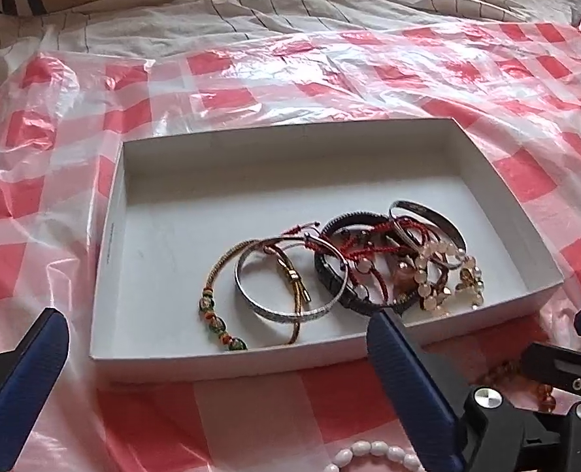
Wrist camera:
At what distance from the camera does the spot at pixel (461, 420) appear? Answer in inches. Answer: 2.9
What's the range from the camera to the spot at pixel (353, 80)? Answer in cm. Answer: 45.4
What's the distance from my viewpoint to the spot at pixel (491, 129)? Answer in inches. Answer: 14.5
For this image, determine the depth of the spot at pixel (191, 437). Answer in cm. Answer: 18.6
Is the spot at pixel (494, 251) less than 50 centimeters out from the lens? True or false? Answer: true
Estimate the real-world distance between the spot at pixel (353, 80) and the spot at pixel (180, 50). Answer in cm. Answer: 25.5
